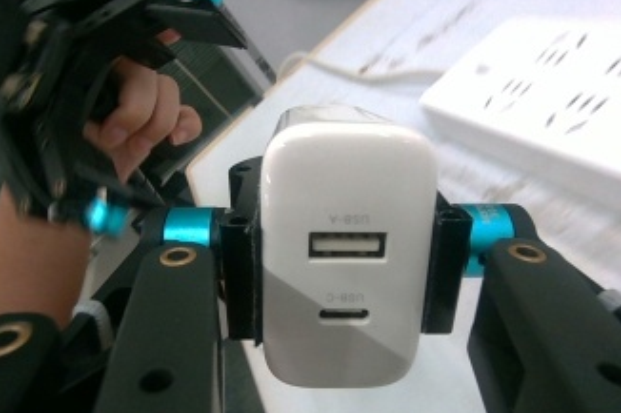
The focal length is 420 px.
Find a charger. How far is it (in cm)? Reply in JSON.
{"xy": [347, 185], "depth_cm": 7.8}
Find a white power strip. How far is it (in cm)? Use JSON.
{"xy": [568, 96], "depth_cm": 20.2}
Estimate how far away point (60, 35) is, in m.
0.19
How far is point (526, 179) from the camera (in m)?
0.22
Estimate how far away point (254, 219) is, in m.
0.09
